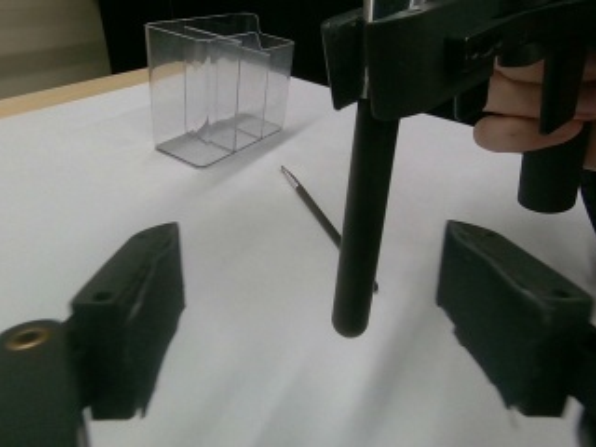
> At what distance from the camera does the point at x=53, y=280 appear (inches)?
8.2 in
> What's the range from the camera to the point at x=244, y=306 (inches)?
8.5 in
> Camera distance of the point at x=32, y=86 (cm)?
141.9 cm
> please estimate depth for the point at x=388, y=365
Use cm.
19.9 cm
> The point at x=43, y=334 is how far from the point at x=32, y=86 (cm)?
173.1 cm
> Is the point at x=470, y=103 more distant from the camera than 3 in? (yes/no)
Yes
